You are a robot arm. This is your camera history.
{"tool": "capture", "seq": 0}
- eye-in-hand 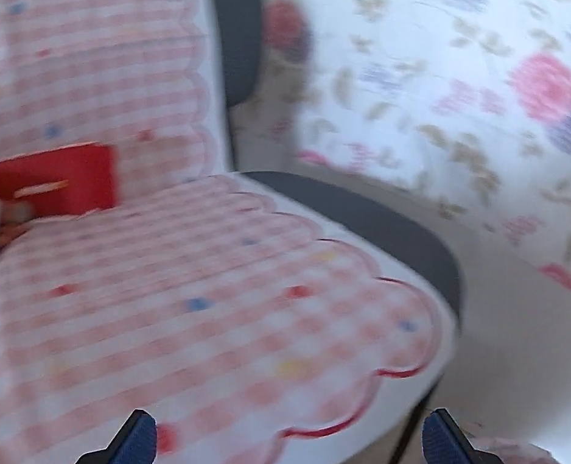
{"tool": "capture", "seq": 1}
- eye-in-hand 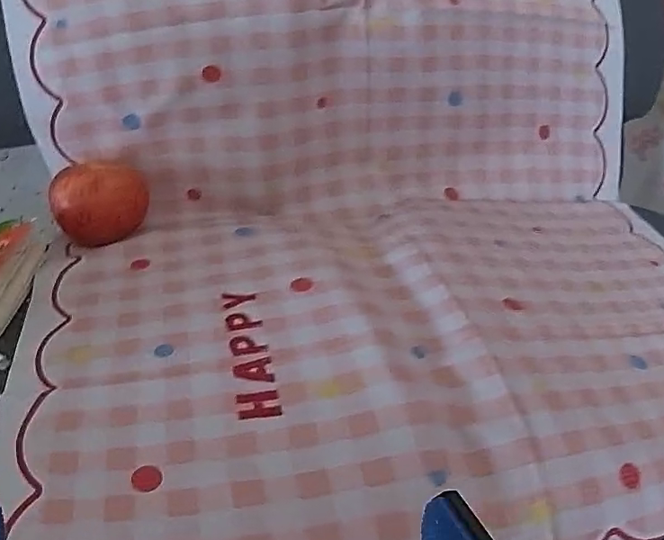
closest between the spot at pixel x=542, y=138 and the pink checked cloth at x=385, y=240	The pink checked cloth at x=385, y=240
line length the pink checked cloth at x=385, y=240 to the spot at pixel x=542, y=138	24 cm
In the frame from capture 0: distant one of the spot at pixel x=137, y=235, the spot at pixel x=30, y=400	The spot at pixel x=137, y=235
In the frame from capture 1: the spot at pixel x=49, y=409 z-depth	27 cm
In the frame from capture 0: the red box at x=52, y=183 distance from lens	34 cm
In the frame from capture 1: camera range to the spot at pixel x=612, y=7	49 cm
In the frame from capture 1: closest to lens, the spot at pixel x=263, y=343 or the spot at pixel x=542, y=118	The spot at pixel x=263, y=343
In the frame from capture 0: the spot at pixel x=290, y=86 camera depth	72 cm
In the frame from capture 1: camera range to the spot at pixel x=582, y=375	32 cm
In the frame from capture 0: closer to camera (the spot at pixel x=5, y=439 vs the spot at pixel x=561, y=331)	The spot at pixel x=5, y=439
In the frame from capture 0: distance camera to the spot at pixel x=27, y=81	31 cm
